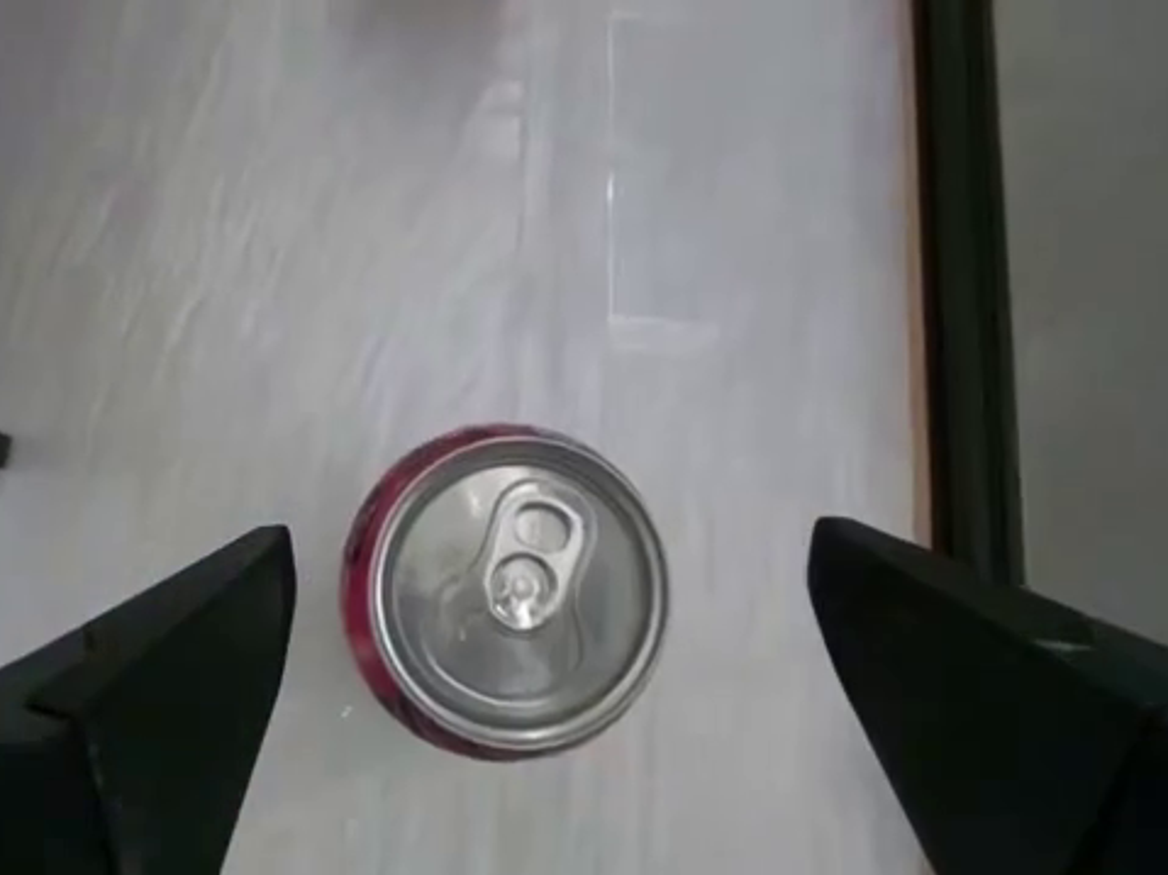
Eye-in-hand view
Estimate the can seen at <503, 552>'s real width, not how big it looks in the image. 6.3cm
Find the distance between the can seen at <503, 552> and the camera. 15.4cm
